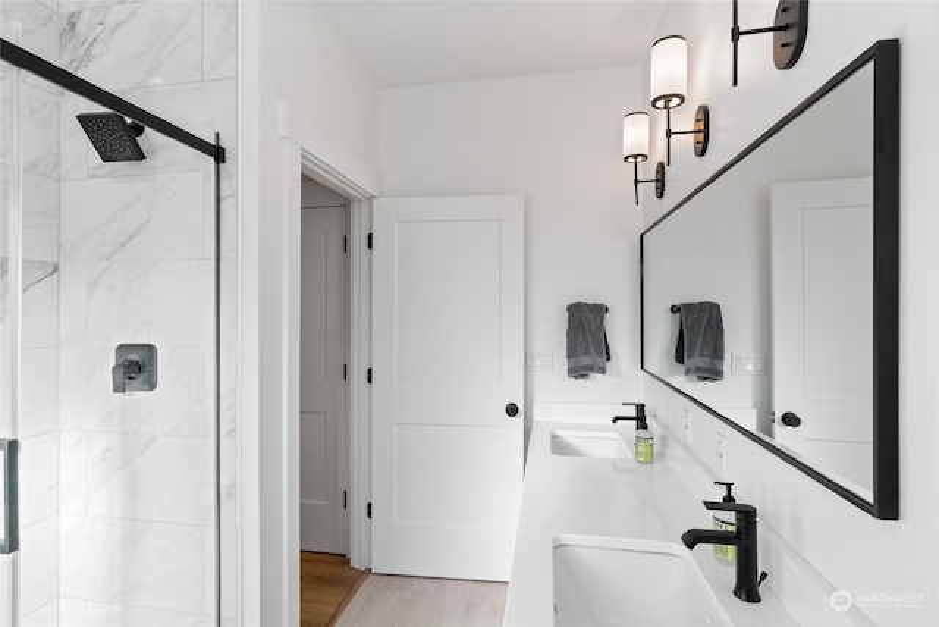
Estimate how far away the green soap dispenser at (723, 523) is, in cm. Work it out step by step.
Edge pixels: (724, 481), (724, 563)
True span ~ 18.1 cm
Apparent span = 563 - 481 = 82 px
Focal length ~ 480 px
Distance from the camera = focal length * true span / apparent span = 480 * 18.1 / 82 = 106.0 cm
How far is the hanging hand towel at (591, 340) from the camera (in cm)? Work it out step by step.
Edge pixels: (587, 302), (587, 377)
True span ~ 38.1 cm
Apparent span = 377 - 302 = 75 px
Distance from the camera = focal length * true span / apparent span = 480 * 38.1 / 75 = 243.8 cm
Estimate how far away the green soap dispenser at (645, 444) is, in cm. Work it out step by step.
Edge pixels: (646, 424), (646, 464)
True span ~ 14.8 cm
Apparent span = 464 - 424 = 40 px
Distance from the camera = focal length * true span / apparent span = 480 * 14.8 / 40 = 177.6 cm
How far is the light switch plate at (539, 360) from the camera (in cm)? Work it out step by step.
Edge pixels: (525, 361), (554, 361)
True span ~ 15.3 cm
Apparent span = 554 - 525 = 29 px
Distance from the camera = focal length * true span / apparent span = 480 * 15.3 / 29 = 253.2 cm
